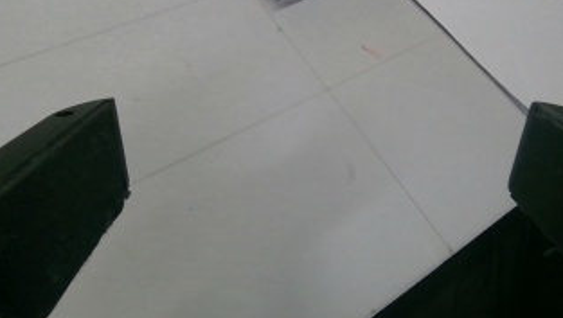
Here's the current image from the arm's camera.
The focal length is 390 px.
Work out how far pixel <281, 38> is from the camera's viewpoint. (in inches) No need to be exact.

Approximately 9 inches

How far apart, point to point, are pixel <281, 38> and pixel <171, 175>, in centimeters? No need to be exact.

Approximately 10 centimeters

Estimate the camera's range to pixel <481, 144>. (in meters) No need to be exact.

Approximately 0.21 meters

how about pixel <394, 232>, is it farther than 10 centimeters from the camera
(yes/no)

Yes

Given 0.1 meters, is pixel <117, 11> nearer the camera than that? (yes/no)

No

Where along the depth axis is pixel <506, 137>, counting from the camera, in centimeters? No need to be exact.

Approximately 22 centimeters

